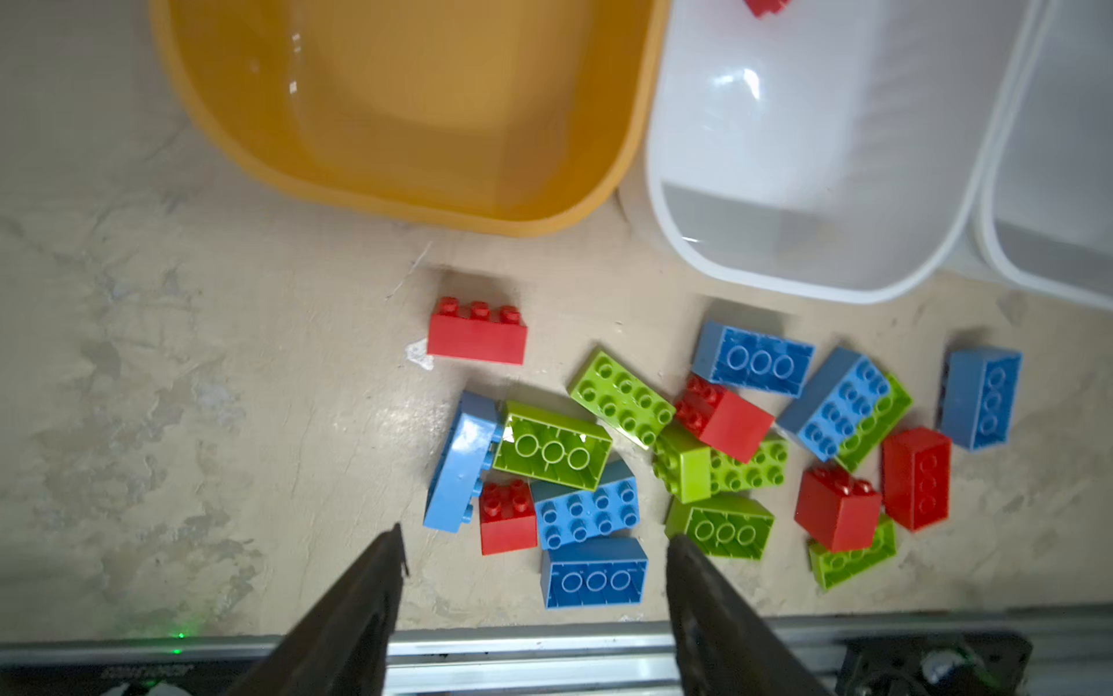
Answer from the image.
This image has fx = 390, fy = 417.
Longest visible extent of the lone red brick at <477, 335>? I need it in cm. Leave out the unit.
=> 4.7
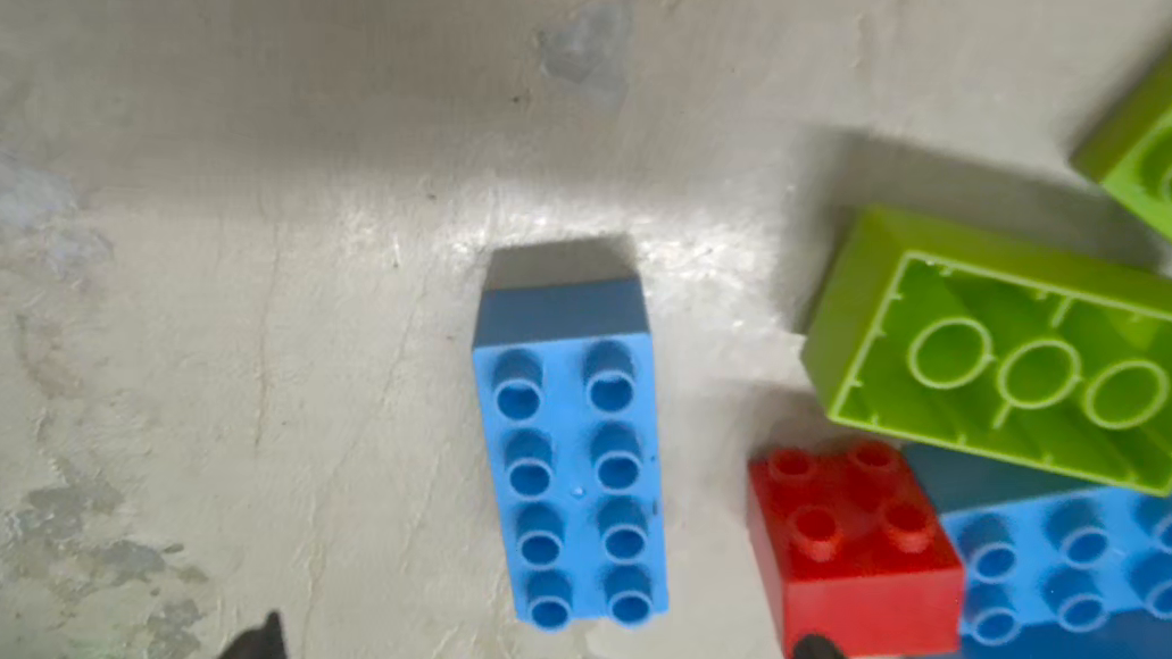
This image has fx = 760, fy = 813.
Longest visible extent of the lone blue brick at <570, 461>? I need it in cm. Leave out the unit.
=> 6.6
